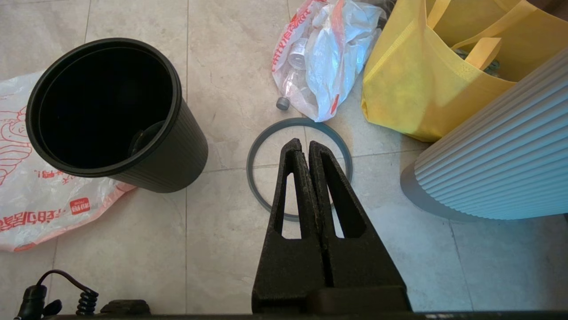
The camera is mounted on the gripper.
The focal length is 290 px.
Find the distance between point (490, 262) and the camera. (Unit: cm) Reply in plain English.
The camera is 64.3 centimetres from point (490, 262).
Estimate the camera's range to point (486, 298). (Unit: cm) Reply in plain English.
I'd estimate 62.1 centimetres.
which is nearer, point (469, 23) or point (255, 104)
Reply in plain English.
Pretty sure it's point (469, 23).
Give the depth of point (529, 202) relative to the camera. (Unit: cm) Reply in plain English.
Close to 41.8 centimetres.
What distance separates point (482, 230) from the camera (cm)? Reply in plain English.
Roughly 66.5 centimetres from the viewpoint.
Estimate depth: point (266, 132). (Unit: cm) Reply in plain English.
That's 71.3 centimetres.
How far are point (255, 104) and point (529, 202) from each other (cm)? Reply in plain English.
Around 59.2 centimetres, point to point.
